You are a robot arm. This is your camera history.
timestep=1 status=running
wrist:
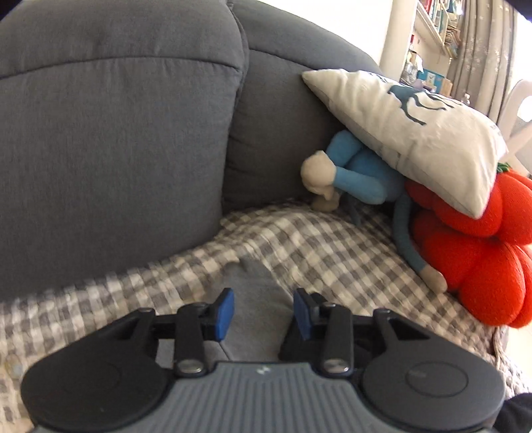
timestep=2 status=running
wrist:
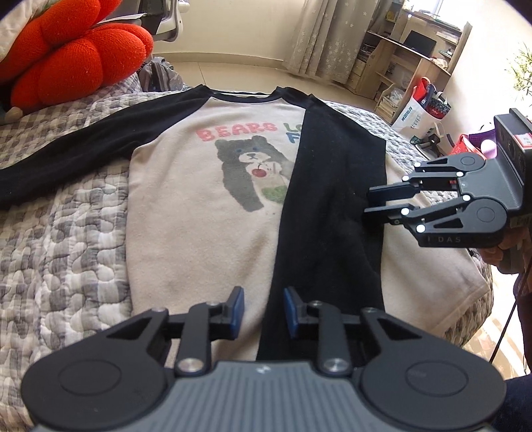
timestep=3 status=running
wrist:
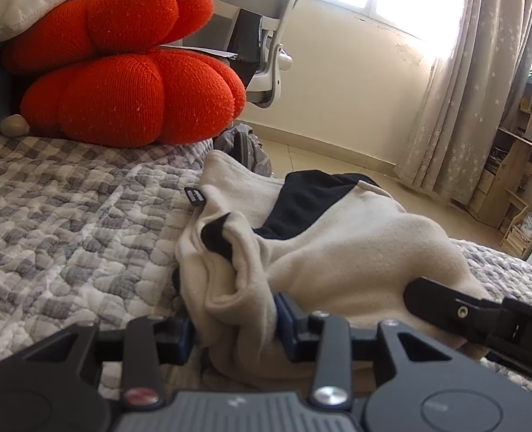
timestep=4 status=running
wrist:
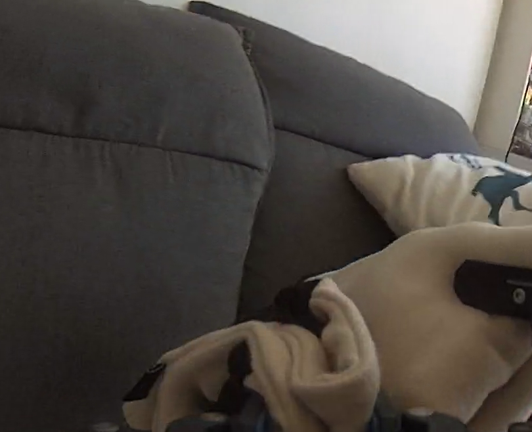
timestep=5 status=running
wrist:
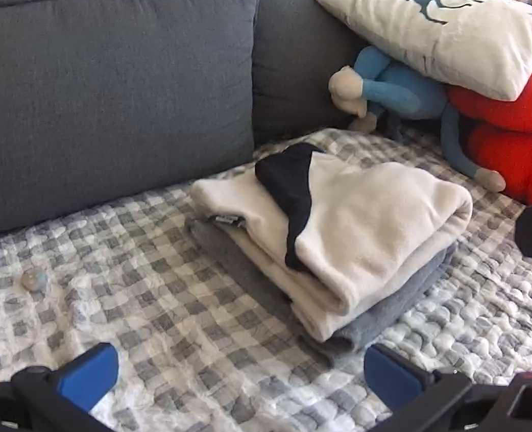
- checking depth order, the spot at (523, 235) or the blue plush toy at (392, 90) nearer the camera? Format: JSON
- {"result": "spot at (523, 235)"}
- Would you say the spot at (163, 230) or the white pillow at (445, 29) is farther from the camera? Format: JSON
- {"result": "white pillow at (445, 29)"}
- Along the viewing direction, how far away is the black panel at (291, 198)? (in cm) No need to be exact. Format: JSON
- {"result_cm": 35}
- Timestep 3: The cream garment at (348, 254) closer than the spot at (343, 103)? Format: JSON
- {"result": true}
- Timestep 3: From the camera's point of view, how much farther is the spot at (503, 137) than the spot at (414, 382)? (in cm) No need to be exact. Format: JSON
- {"result_cm": 180}
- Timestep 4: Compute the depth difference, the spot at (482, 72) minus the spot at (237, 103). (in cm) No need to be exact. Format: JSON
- {"result_cm": 73}
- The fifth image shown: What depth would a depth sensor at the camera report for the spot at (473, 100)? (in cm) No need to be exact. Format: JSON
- {"result_cm": 54}
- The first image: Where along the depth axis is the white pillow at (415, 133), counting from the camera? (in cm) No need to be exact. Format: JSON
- {"result_cm": 30}
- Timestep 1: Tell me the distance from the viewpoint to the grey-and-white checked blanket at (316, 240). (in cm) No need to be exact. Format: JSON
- {"result_cm": 34}
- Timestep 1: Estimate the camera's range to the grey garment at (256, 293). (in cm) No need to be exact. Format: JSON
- {"result_cm": 27}
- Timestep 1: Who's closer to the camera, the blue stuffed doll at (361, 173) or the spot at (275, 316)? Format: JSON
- {"result": "spot at (275, 316)"}
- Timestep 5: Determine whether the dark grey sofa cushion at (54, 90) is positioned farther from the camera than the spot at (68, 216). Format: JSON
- {"result": false}
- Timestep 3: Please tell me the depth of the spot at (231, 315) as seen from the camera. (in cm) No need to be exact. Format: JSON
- {"result_cm": 12}
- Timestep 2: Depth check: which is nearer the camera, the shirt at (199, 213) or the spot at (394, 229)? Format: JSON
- {"result": "shirt at (199, 213)"}
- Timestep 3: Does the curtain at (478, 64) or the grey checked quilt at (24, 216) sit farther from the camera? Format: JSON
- {"result": "curtain"}
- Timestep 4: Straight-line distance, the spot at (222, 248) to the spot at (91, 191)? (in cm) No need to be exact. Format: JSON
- {"result_cm": 14}
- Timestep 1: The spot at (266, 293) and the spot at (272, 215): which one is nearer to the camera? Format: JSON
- {"result": "spot at (266, 293)"}
